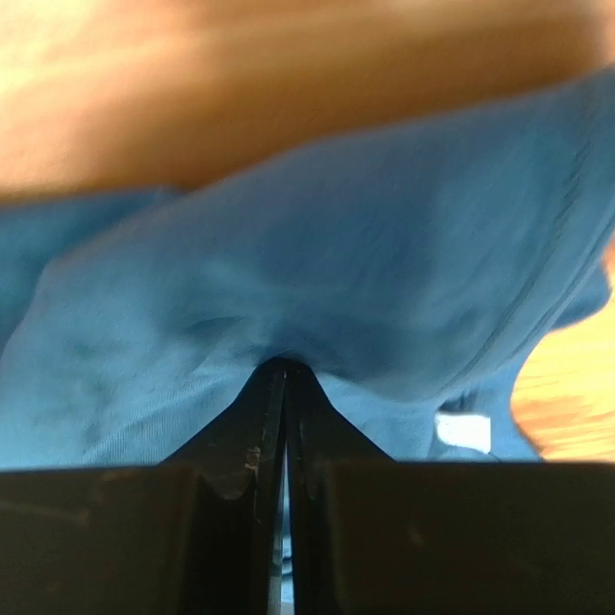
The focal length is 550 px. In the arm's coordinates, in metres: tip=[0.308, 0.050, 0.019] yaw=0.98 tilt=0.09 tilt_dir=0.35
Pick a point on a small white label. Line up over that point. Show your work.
Small white label: pixel (463, 430)
Where the gripper would land: (284, 354)
Gap right in the picture ~ 0.058 m
Gap up in the picture ~ -0.041 m
Picture right, in the arm's axes = (cos(yaw), sin(yaw)) = (cos(0.98), sin(0.98)) = (0.557, 0.830)
Picture up, in the arm's axes = (-sin(yaw), cos(yaw)) = (-0.830, 0.557)
Move = gap right * picture right + gap up * picture up = 0.058 * (0.557, 0.830) + (-0.041) * (-0.830, 0.557) = (0.066, 0.025) m
Target = tip + move = (0.308, 0.050) + (0.066, 0.025) = (0.374, 0.075) m
Distance to move = sqrt(0.066**2 + 0.025**2) = 0.071 m
Lined up before moving (within 0.02 m)? 0.071 >= 0.02, so no
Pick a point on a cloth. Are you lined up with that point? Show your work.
Cloth: pixel (34, 336)
Where the gripper would land: (284, 354)
Gap right in the picture ~ -0.055 m
Gap up in the picture ~ 0.030 m
Picture right, in the arm's axes = (cos(yaw), sin(yaw)) = (cos(0.98), sin(0.98)) = (0.557, 0.830)
Picture up, in the arm's axes = (-sin(yaw), cos(yaw)) = (-0.830, 0.557)
Move = gap right * picture right + gap up * picture up = -0.055 * (0.557, 0.830) + 0.030 * (-0.830, 0.557) = (-0.056, -0.029) m
Target = tip + move = (0.308, 0.050) + (-0.056, -0.029) = (0.252, 0.021) m
Distance to move = sqrt((-0.056)**2 + (-0.029)**2) = 0.063 m
Lined up (within 0.02 m)? 0.063 >= 0.02, so no
